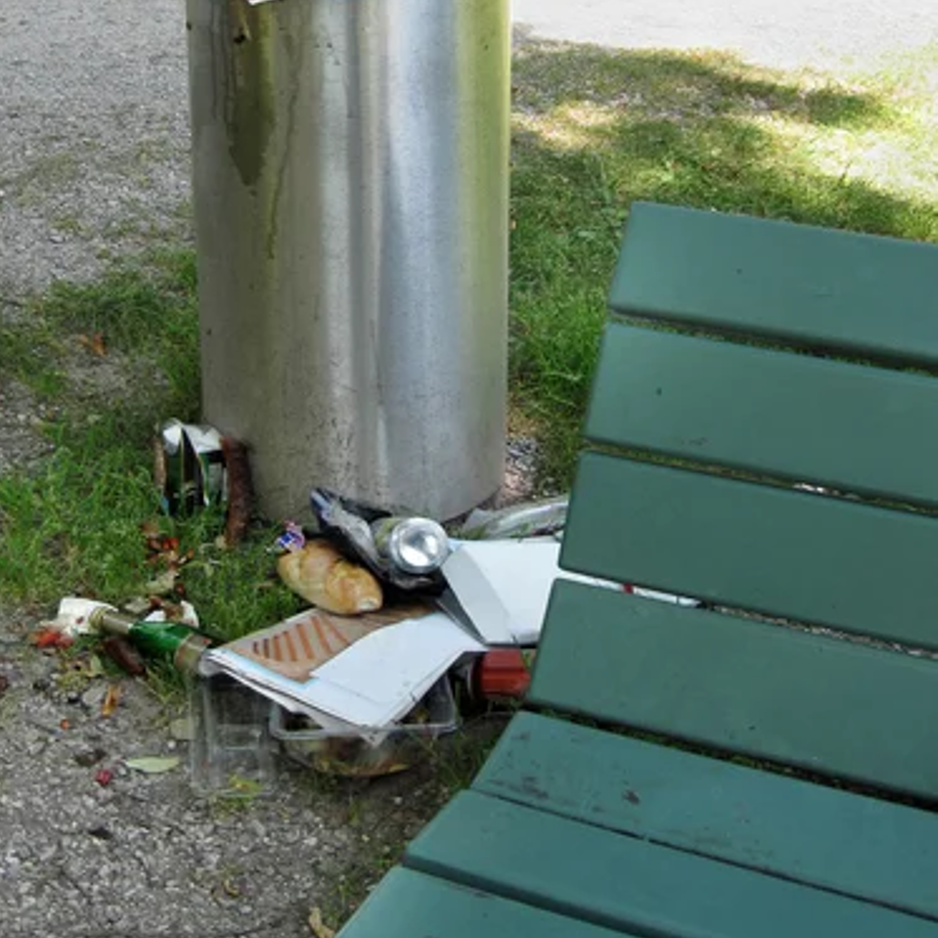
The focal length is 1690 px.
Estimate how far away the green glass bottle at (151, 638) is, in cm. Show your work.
Endpoints: (99, 612), (204, 660)
True span ≈ 20.4 cm
Apparent span = √((204 - 99)² + (660 - 612)²) = 115 px
Distance = focal length · true span / apparent span = 1690 · 20.4 / 115 = 299.8 cm
